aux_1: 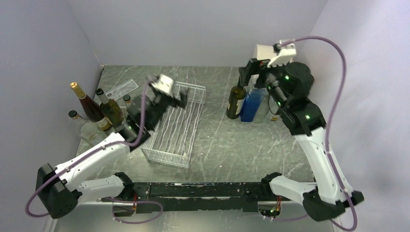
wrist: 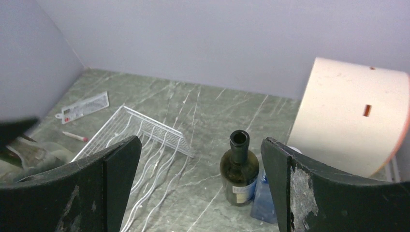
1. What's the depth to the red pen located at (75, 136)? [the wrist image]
0.703 m
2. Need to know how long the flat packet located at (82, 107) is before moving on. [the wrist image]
0.196 m
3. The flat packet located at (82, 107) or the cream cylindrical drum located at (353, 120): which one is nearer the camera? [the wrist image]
the cream cylindrical drum
